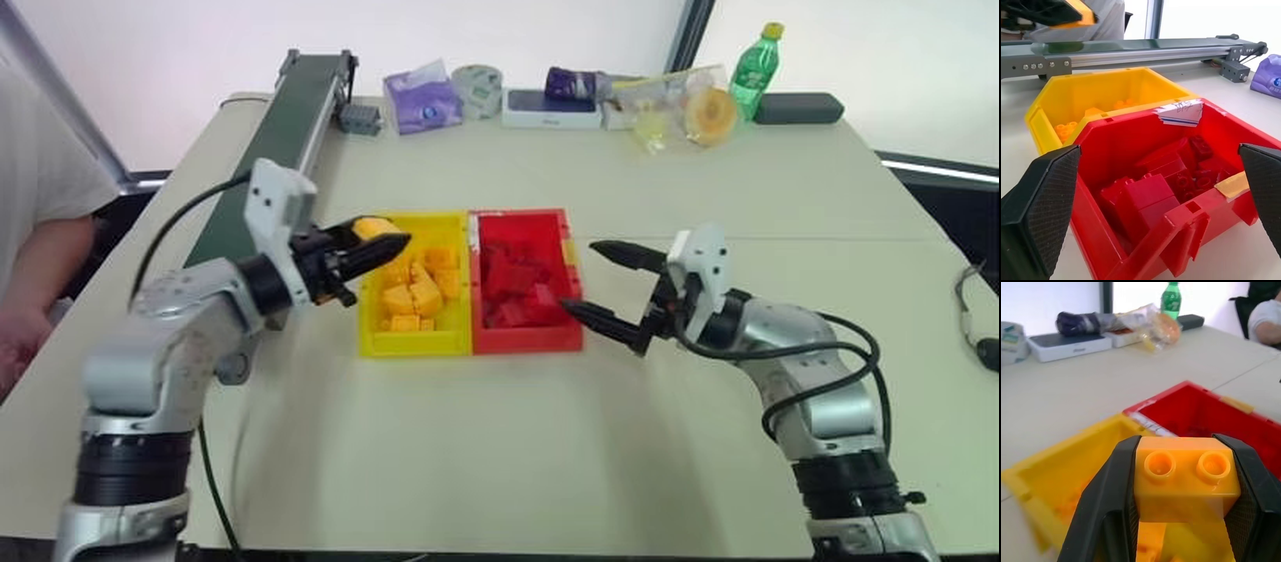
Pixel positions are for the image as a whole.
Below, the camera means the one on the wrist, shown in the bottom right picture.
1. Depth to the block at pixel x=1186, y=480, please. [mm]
Roughly 71 millimetres
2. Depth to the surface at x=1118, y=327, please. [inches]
Roughly 24.6 inches
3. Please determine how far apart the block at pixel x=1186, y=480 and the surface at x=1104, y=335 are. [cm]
Roughly 60.1 centimetres
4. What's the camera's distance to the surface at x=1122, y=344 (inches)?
Roughly 24.5 inches
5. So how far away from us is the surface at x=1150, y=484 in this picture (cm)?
Roughly 7.1 centimetres
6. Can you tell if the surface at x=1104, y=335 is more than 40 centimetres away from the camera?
Yes
